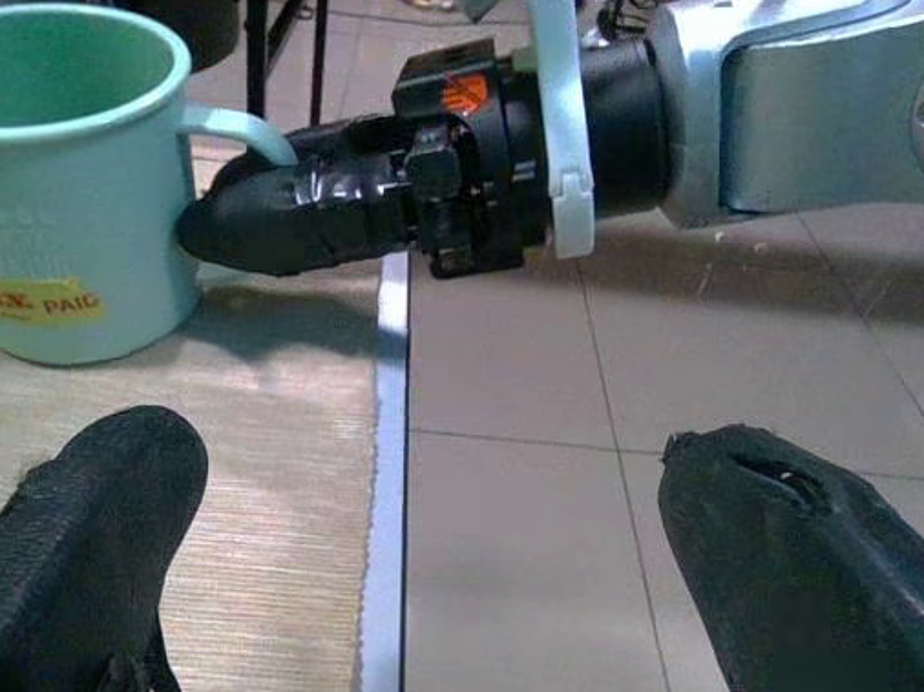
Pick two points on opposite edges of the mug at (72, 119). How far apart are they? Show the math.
Real size ≈ 10.7 cm
Edge pixels: (12, 5), (179, 322)
Size in the image = √((179 - 12)² + (322 - 5)²) = 358 px
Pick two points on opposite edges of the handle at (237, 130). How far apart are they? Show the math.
Real size ≈ 3.2 cm
Edge pixels: (185, 112), (292, 149)
Size in the image = √((292 - 185)² + (149 - 112)²) = 113 px
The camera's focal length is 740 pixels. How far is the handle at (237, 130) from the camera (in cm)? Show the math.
Distance = focal length × real size / size in the image = 740 × 3.2 / 113 = 21.0 cm
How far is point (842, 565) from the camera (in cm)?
6.7
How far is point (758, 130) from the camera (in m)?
0.184
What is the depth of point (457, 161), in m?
0.196
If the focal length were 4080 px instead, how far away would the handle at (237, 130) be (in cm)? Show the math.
Distance = focal length × real size / size in the image = 4080 × 3.2 / 113 = 115.5 cm
